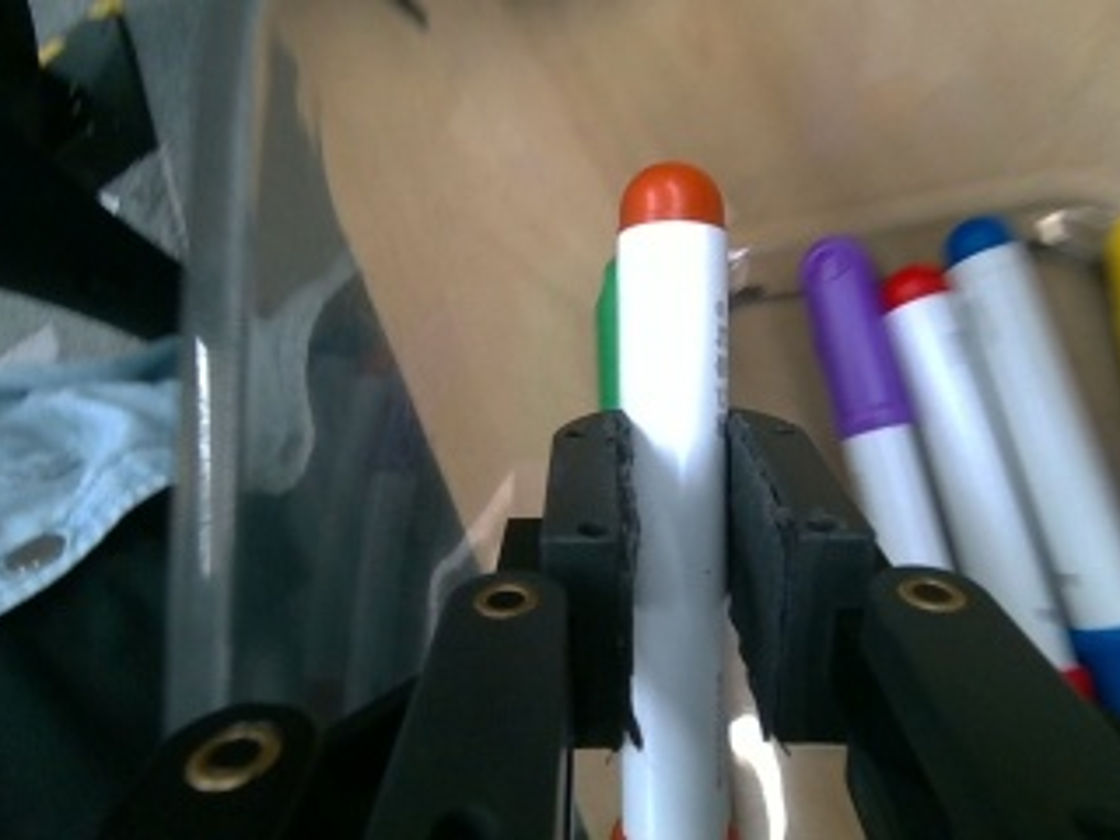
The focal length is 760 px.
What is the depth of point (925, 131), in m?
0.192
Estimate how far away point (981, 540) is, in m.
0.157
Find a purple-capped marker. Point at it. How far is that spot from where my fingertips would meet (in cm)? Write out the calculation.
Where the fingertips would meet: at (671, 464), depth ≈ 11.2 cm
Purple-capped marker: at (866, 400), depth ≈ 16.7 cm
Ahead = object depth − fingertip depth = 16.7 − 11.2 = 5.5 cm
Right of the fingertips ≈ 4.7 cm
Down from the fingertips ≈ -1.1 cm
Straight-line distance = √(ahead² + right² + down²) = √(5.5² + 4.7² + (-1.1)²) = 7.3 cm
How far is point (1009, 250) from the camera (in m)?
0.164
